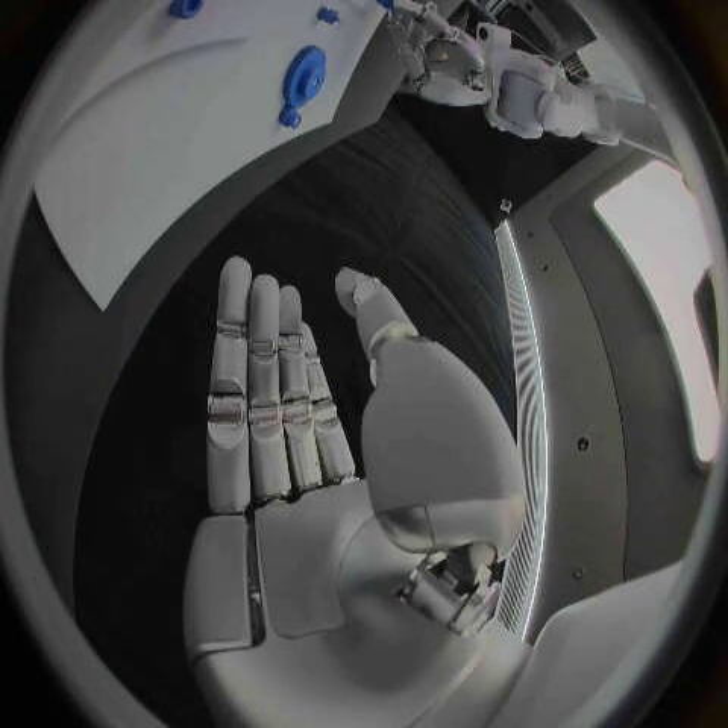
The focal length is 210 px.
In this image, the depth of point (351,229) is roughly 81.0 cm.
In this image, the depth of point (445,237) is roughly 127.0 cm.
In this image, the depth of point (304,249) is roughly 66.5 cm.
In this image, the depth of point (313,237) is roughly 69.9 cm.
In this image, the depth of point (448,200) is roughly 156.1 cm.
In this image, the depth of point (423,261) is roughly 102.1 cm.
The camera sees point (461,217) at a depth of 161.8 cm.
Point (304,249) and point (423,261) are 66.4 cm apart.
